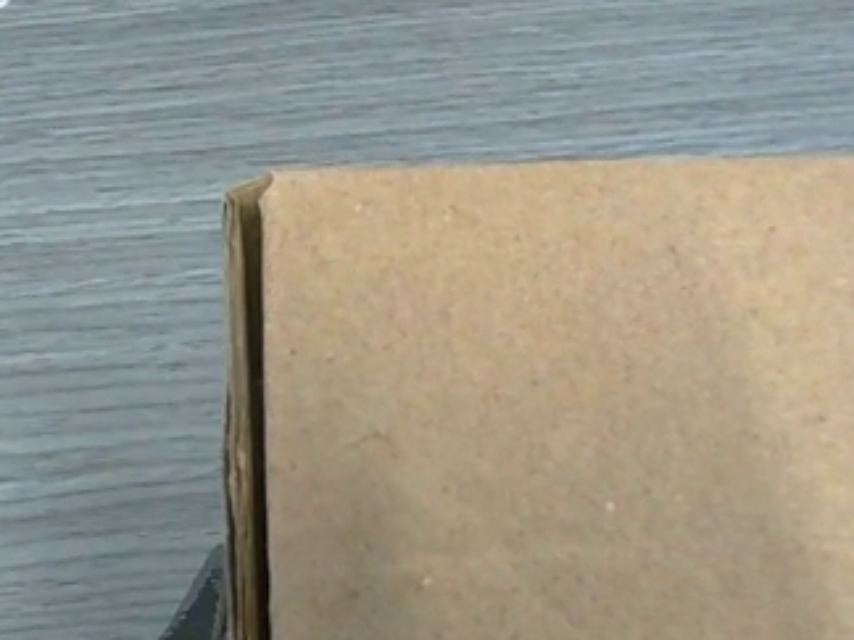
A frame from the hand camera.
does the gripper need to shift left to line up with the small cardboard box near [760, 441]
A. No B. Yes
A
